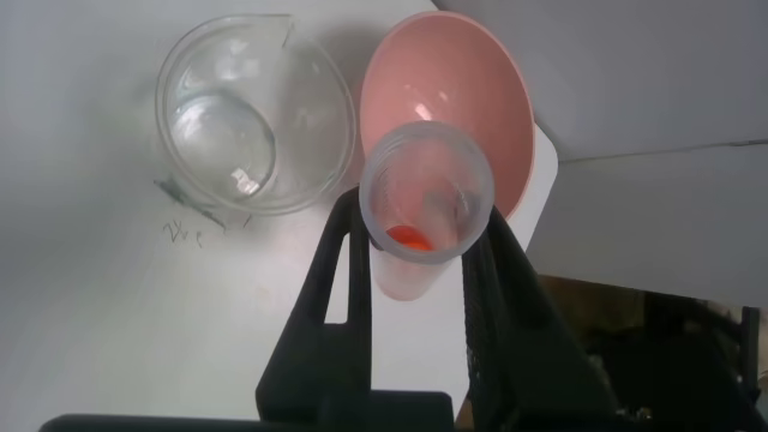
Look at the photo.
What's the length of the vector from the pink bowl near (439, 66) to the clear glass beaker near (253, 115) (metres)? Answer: about 0.137 metres
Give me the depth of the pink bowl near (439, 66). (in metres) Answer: about 0.285 metres
